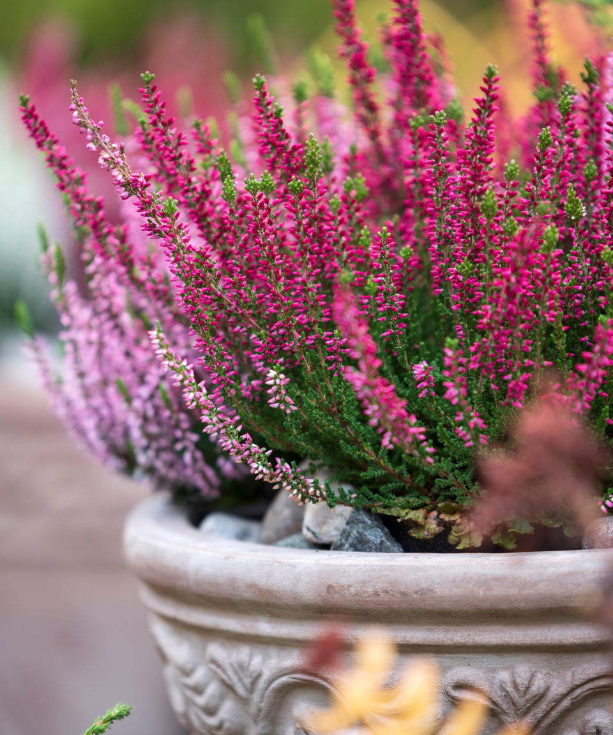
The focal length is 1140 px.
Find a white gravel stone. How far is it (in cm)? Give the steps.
Position in the image: (230, 527)
Opposite edges: (200, 523), (260, 531)
Size in the image = √((260 − 200)² + (531 − 523)²) = 61 px
Physical size ≈ 4.3 cm
Distance = focal length × physical size / size in the image = 1140 × 4.3 / 61 = 80.4 cm
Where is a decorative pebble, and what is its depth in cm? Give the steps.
Position in the image: (366, 535)
Opposite edges: (341, 531), (401, 547)
Size in the image = √((401 − 341)² + (547 − 531)²) = 62 px
Physical size ≈ 3.7 cm
Distance = focal length × physical size / size in the image = 1140 × 3.7 / 62 = 68.0 cm
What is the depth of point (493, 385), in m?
0.626
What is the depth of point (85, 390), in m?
0.843
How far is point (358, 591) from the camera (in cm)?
62.1
